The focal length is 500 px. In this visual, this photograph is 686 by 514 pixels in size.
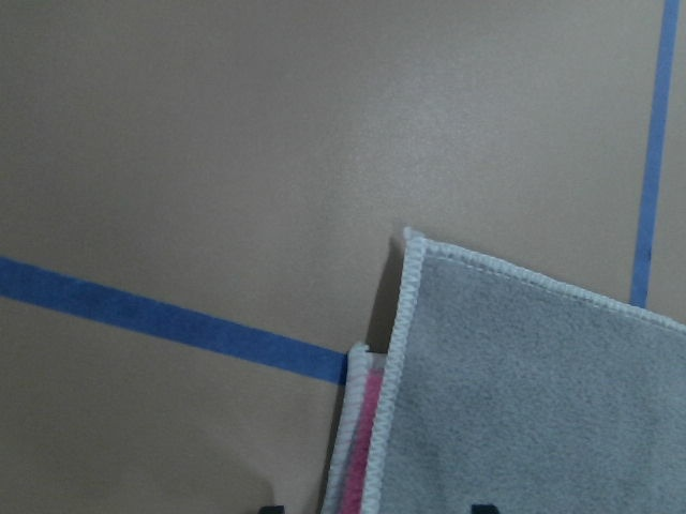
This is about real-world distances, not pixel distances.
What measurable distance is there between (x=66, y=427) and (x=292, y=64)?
13.3cm

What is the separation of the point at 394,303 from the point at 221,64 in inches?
3.92

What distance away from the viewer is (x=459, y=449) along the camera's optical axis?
17.4cm

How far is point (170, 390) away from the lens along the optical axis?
0.147 m

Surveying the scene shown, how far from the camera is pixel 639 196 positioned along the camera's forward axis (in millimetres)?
224

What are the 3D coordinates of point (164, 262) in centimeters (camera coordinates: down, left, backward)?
(0.1, 5.4, -15.0)

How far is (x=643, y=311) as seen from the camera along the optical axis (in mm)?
213

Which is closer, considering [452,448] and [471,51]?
[452,448]

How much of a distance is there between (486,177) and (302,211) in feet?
0.252

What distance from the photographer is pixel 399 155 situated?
0.183 meters

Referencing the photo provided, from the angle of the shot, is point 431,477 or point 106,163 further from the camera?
point 431,477

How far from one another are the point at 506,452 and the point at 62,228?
6.49 inches

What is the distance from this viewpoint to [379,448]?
15.8 cm

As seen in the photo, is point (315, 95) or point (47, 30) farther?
point (315, 95)

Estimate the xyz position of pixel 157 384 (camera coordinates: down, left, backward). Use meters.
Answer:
(0.037, 0.055, -0.146)

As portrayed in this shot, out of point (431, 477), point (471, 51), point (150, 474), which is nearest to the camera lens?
point (150, 474)

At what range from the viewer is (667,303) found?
0.223 metres

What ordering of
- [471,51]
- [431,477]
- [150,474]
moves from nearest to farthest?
1. [150,474]
2. [431,477]
3. [471,51]

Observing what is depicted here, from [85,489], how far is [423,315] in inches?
4.55

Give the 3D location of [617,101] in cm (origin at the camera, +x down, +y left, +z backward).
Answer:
(-7.2, -12.5, -22.6)

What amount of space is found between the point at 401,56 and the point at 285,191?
0.071 meters

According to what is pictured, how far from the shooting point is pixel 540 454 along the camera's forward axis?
0.609ft

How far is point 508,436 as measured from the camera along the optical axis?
181mm
